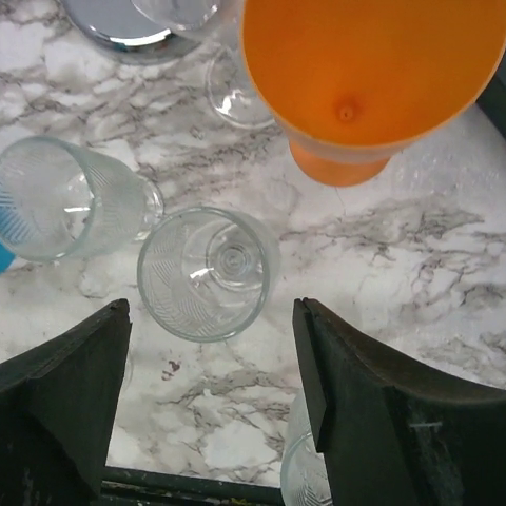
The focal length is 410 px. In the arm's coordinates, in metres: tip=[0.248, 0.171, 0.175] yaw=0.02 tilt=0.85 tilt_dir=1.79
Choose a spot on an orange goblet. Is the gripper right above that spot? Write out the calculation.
Orange goblet: at (358, 78)
Where the gripper would land: (273, 273)
Gap right in the picture ≈ 0.057 m
Gap up in the picture ≈ 0.109 m
Picture right, in the arm's axes = (cos(yaw), sin(yaw)) = (cos(0.02), sin(0.02)) = (1.000, 0.020)
Picture up, in the arm's axes = (-sin(yaw), cos(yaw)) = (-0.020, 1.000)
Move = gap right × picture right + gap up × picture up = 0.057 × (1.000, 0.020) + 0.109 × (-0.020, 1.000) = (0.055, 0.110) m
New position = tip + move = (0.248, 0.171) + (0.055, 0.110) = (0.303, 0.281) m
Distance to move = √(0.055² + 0.110²) = 0.123 m
Lined up (within 0.02 m)? 0.123 ≥ 0.02, so no
